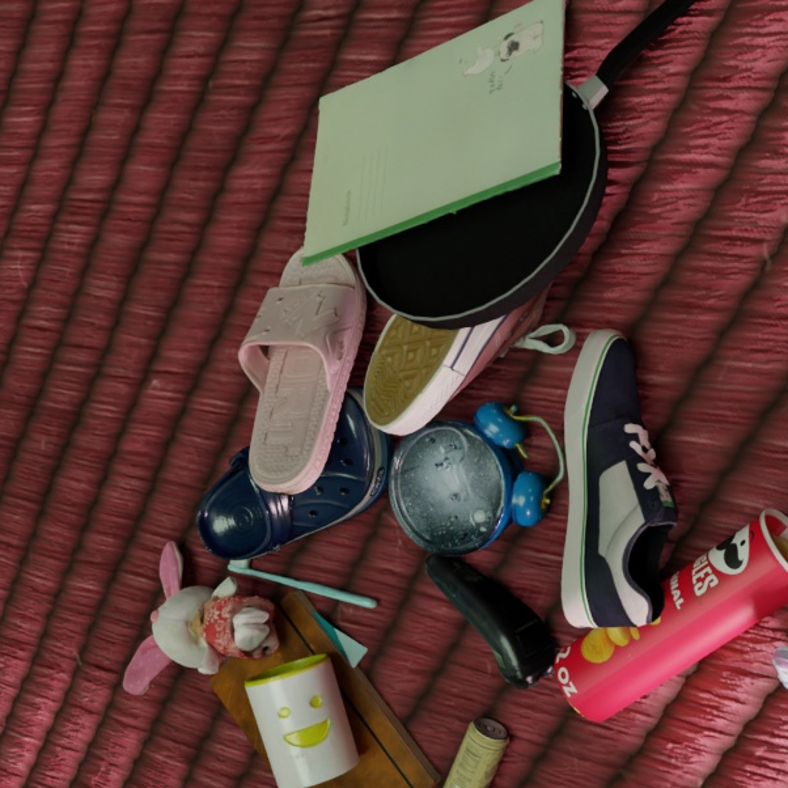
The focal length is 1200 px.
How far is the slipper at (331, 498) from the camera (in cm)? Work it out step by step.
Opposite edges: (201, 538), (387, 435)
True span parallel to the image plane ≈ 19.8 cm
Span in the image = √((387 - 201)² + (538 - 435)²) = 213 px
Distance from the camera = focal length · true span / span in the image = 1200 · 19.8 / 213 = 111.5 cm
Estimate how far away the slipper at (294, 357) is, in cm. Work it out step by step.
Opposite edges: (334, 256), (268, 491)
True span parallel to the image plane ≈ 21.4 cm
Span in the image = √((334 - 268)² + (491 - 256)²) = 244 px
Distance from the camera = focal length · true span / span in the image = 1200 · 21.4 / 244 = 105.2 cm
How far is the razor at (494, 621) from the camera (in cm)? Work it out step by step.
Opposite edges: (430, 554), (529, 687)
True span parallel to the image plane ≈ 14.5 cm
Span in the image = √((529 - 430)² + (687 - 554)²) = 166 px
Distance from the camera = focal length · true span / span in the image = 1200 · 14.5 / 166 = 104.8 cm
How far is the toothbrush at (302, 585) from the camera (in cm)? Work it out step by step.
Opposite edges: (228, 563), (377, 603)
True span parallel to the image plane ≈ 15.0 cm
Span in the image = √((377 - 228)² + (603 - 563)²) = 154 px
Distance from the camera = focal length · true span / span in the image = 1200 · 15.0 / 154 = 116.9 cm
